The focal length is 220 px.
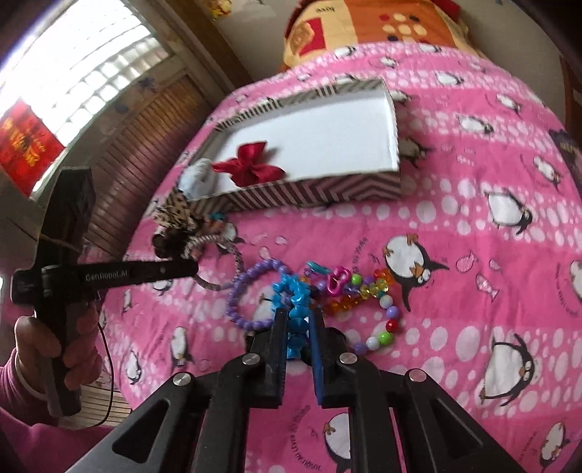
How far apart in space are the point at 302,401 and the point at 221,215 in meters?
0.226

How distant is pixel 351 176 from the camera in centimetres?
17.0

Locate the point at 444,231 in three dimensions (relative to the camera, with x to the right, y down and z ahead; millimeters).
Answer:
(122, -22, 151)

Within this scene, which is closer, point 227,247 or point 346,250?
point 346,250

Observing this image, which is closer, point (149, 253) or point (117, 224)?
point (149, 253)

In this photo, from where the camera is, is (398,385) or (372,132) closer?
(398,385)

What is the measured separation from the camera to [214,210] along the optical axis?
27.3cm

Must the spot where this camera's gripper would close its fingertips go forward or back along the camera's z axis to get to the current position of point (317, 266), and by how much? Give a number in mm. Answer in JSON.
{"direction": "forward", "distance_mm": 38}

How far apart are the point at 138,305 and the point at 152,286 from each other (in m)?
0.044

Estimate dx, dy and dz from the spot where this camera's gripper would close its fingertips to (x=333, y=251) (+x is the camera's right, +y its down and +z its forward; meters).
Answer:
(0.033, -0.042, 0.058)

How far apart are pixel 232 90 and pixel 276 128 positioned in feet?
2.026

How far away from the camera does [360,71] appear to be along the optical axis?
1.006ft

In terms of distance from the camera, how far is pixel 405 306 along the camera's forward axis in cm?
14.2

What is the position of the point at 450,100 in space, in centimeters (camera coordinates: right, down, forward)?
(23.2, -23.3, 20.7)

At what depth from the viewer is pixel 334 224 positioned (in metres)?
0.200

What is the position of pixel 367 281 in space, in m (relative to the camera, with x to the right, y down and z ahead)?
(0.051, 0.016, 0.148)

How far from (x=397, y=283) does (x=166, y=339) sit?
251 mm

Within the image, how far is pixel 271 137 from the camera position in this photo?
1.059 ft

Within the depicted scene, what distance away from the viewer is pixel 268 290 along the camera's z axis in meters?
0.198

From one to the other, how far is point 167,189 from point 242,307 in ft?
1.194

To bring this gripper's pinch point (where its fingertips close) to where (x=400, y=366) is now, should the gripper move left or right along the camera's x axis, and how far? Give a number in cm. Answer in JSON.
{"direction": "right", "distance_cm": 7.0}

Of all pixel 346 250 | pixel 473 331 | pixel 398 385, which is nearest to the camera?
pixel 398 385

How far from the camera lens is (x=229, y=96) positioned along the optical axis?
0.526 metres

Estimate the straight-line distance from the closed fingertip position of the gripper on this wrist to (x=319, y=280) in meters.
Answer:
0.053

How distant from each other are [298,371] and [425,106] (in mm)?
359

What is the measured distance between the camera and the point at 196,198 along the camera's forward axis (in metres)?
0.298

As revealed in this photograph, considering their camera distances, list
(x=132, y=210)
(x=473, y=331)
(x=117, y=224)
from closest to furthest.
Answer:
1. (x=473, y=331)
2. (x=117, y=224)
3. (x=132, y=210)
